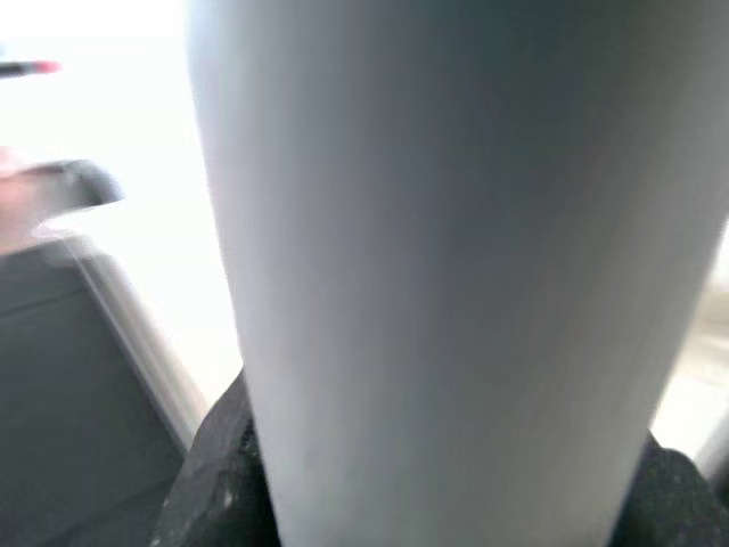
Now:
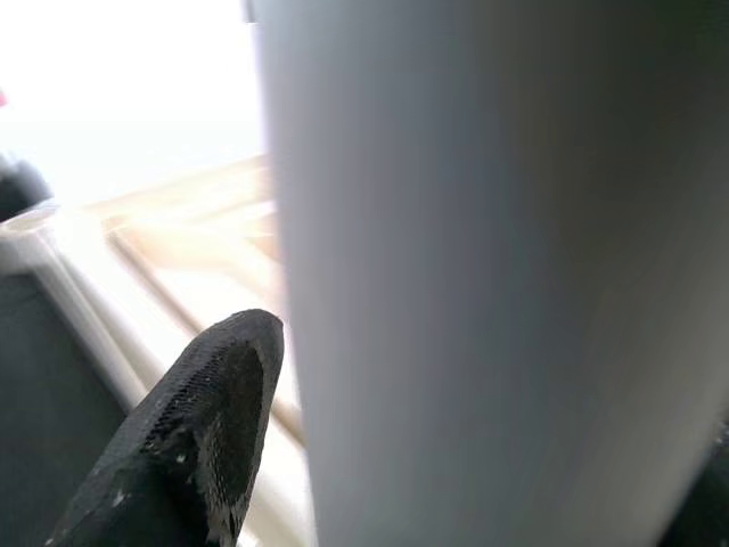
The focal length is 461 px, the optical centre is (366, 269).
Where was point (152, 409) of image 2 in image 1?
on the gripper
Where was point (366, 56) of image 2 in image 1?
out of view
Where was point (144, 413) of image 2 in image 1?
on the gripper
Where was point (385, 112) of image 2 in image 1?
out of view
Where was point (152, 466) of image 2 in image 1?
on the gripper
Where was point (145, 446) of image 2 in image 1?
on the gripper
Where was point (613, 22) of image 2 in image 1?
on the gripper
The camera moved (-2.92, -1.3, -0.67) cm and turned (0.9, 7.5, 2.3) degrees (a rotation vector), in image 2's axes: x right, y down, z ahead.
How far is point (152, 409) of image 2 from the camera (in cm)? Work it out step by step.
Same point in image 1: it moves with the camera, so can't triangulate
Depth by eye: about 6.0 cm
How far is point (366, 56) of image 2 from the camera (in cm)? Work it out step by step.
Same point in image 1: out of view, so can't triangulate
Depth by eye: about 5.6 cm
